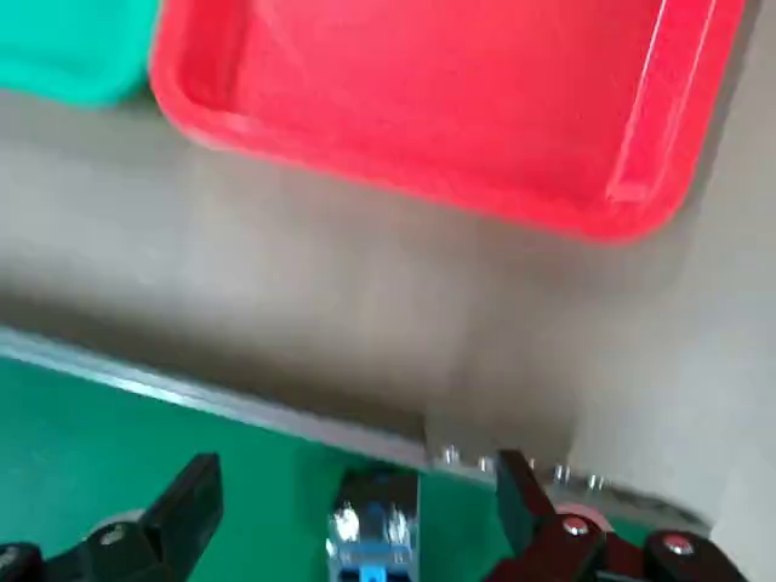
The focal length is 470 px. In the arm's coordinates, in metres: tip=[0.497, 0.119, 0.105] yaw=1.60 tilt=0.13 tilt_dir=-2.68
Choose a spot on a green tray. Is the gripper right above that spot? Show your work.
Green tray: at (74, 51)
Spot straight below the gripper: (385, 393)
Error right in the picture ≈ -0.171 m
Error up in the picture ≈ 0.193 m
Picture right, in the arm's axes = (cos(yaw), sin(yaw)) = (cos(1.60), sin(1.60)) = (-0.029, 1.000)
Picture up, in the arm's axes = (-sin(yaw), cos(yaw)) = (-1.000, -0.029)
Move = error right * picture right + error up * picture up = -0.171 * (-0.029, 1.000) + 0.193 * (-1.000, -0.029) = (-0.188, -0.177) m
Target = tip + move = (0.497, 0.119) + (-0.188, -0.177) = (0.309, -0.058) m
Length of the move = sqrt((-0.188)^2 + (-0.177)^2) = 0.258 m
Lined up (within 0.02 m)? 0.258 >= 0.02, so no
